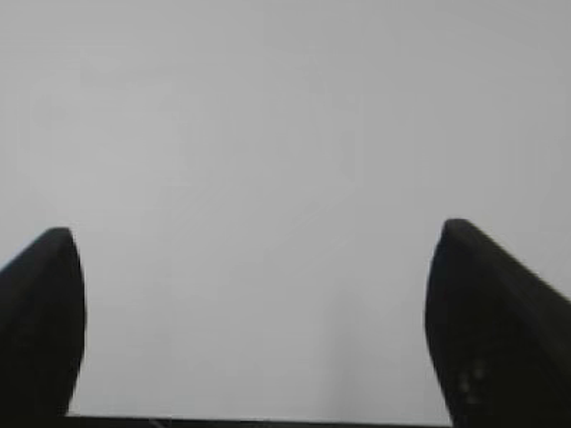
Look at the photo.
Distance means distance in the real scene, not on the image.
dist the point at 242,405 to the point at 160,382 = 0.038 m
distance from camera to the point at 402,85 = 0.338 m
distance between the point at 86,52 and the point at 384,354 = 0.200 m
